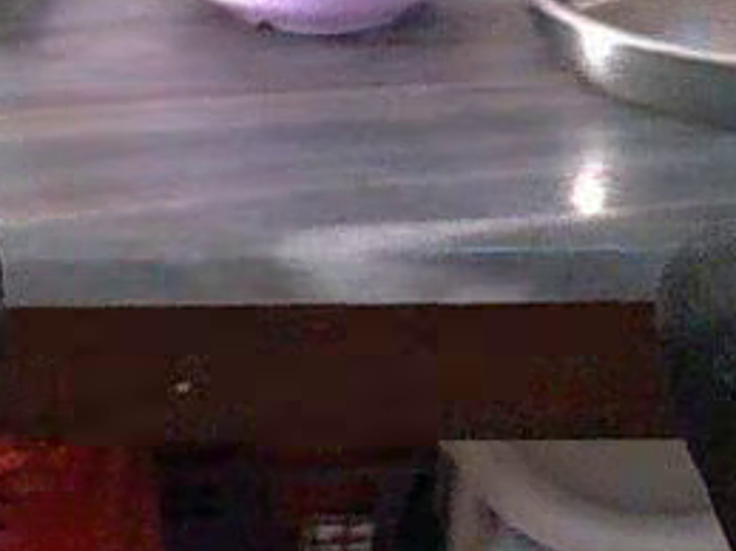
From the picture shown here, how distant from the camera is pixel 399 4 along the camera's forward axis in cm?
33.2

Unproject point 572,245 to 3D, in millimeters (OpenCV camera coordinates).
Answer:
(45, -7, 261)

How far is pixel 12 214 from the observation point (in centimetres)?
26.6

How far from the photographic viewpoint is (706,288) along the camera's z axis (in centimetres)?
9.7

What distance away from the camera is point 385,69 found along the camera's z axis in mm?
332

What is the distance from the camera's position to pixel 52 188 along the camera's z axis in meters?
0.28

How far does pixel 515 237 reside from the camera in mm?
264

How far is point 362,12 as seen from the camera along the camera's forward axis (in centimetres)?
33.4

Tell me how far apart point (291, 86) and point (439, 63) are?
4.4cm

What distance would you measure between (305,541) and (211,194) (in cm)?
74.4

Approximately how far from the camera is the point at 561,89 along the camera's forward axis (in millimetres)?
322

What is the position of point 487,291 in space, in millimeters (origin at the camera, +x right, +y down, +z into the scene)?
(26, 3, 264)

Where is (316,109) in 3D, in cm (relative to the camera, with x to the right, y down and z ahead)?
(-1.4, -4.5, 31.2)

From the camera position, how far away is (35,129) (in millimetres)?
301
